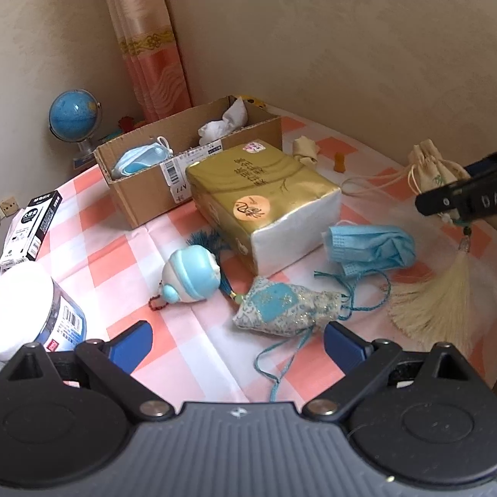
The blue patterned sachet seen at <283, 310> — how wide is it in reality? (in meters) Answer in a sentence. The real-world width of the blue patterned sachet seen at <283, 310> is close to 0.041 meters.
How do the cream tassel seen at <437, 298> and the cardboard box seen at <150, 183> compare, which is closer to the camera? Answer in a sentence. In the comparison between the cream tassel seen at <437, 298> and the cardboard box seen at <150, 183>, the closer to the camera is the cream tassel.
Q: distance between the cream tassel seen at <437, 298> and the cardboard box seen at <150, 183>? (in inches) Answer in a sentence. distance from the cream tassel seen at <437, 298> to the cardboard box seen at <150, 183> is roughly 12.0 inches
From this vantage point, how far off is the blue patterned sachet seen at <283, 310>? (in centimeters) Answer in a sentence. The distance from the camera to the blue patterned sachet seen at <283, 310> is 20.1 centimeters.
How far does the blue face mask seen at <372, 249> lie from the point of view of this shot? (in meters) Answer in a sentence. The blue face mask seen at <372, 249> is at a depth of 0.212 meters.
